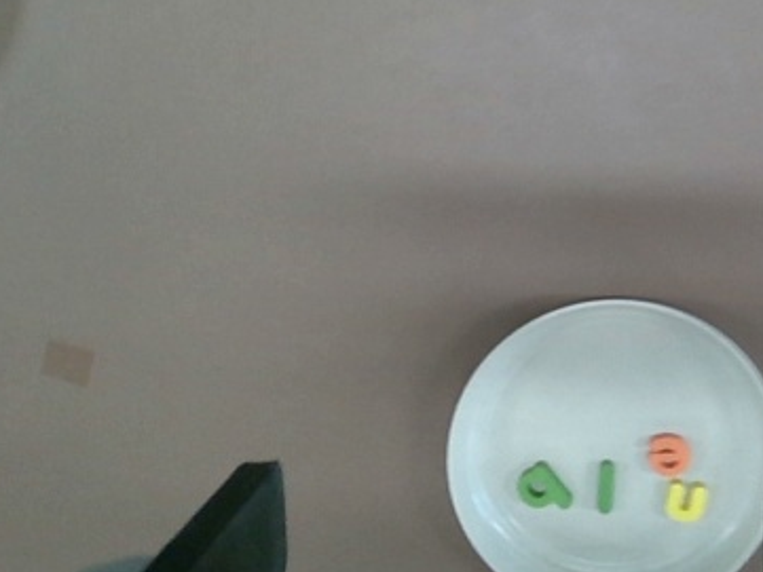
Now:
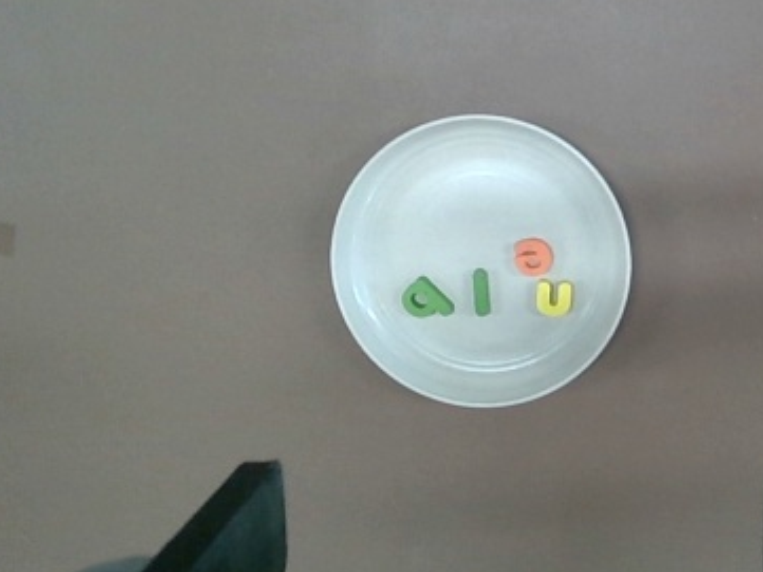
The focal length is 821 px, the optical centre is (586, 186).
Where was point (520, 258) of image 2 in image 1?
[655, 455]
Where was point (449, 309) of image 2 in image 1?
[567, 501]
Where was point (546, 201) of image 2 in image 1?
[690, 395]
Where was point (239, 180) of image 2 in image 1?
[352, 333]
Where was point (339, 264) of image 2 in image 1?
[456, 442]
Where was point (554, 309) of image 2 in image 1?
[685, 514]
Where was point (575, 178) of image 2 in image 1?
[728, 375]
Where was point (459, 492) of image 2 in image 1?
out of view
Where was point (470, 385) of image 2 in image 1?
out of view
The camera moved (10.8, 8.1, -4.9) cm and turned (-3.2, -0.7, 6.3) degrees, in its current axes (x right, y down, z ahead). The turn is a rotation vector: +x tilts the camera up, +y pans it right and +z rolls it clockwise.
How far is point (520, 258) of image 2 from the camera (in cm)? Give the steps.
In image 1: (655, 455)
Lens distortion: small
Without the rotation = (655, 455) rotated by (3.2, 0.7, -6.3) degrees = (690, 396)
Parallax in x = 690 - 520 = 170 px
Pixels from centre = 690 - 586 = 104 px
Depth = (focal length * move right - pixels from centre * move ahead) / parallax = (821 * 10.8 - 104 * (-4.9)) / 170 = (8866.8 - (-509.6)) / 170 = 9376.4 / 170 = 55.2 cm
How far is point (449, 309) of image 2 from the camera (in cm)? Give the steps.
In image 1: (567, 501)
Lens distortion: small
Without the rotation = (567, 501) rotated by (3.2, 0.7, -6.3) degrees = (609, 449)
Parallax in x = 609 - 449 = 160 px
Pixels from centre = 609 - 586 = 23 px
Depth = (focal length * move right - pixels from centre * move ahead) / parallax = (821 * 10.8 - 23 * (-4.9)) / 160 = (8866.8 - (-112.7)) / 160 = 8979.5 / 160 = 56.1 cm
